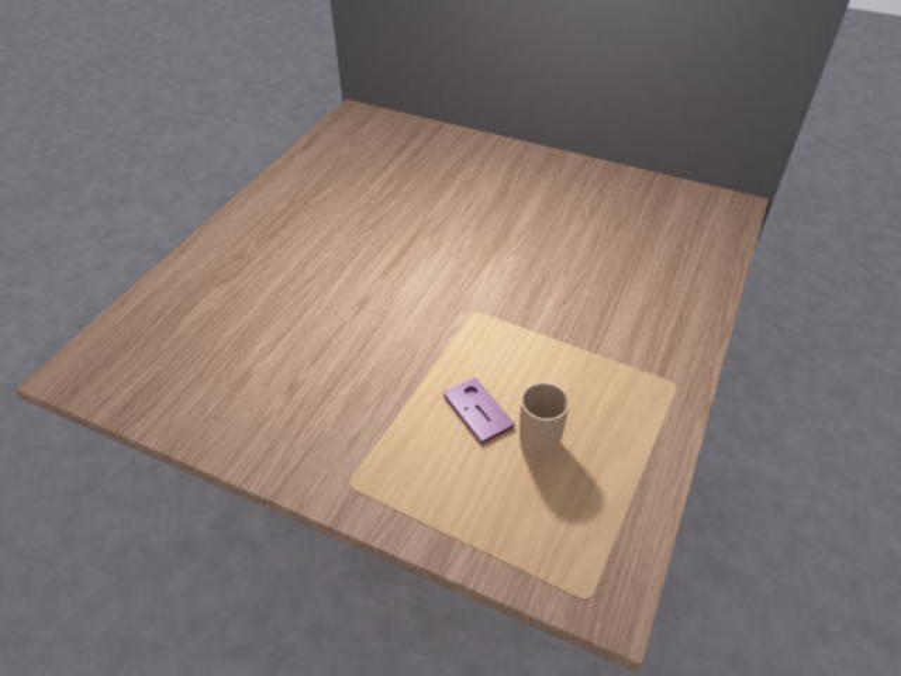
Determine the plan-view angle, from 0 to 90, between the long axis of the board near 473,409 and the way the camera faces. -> Roughly 31 deg.
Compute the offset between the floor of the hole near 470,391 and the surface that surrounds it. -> Roughly 1.0 cm.
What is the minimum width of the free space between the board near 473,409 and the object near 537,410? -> Roughly 1.7 cm.
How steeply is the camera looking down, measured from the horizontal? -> Roughly 46 deg.
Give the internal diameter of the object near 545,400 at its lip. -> Roughly 6.4 cm.
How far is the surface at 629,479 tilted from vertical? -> Roughly 89 deg.
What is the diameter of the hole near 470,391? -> Roughly 2.2 cm.
